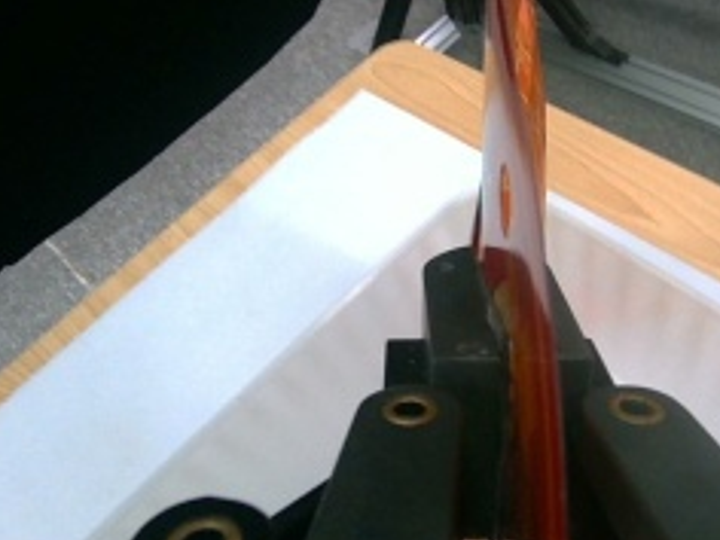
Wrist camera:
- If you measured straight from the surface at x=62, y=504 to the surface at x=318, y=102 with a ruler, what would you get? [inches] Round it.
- Best guess: 11 inches.
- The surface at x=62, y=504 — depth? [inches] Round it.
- Close to 13 inches.
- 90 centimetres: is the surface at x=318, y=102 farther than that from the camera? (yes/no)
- no
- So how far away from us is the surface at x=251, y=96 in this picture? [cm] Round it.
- Around 150 centimetres.
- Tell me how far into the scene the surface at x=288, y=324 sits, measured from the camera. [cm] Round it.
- Approximately 36 centimetres.
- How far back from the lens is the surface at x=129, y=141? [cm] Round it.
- Maybe 124 centimetres.
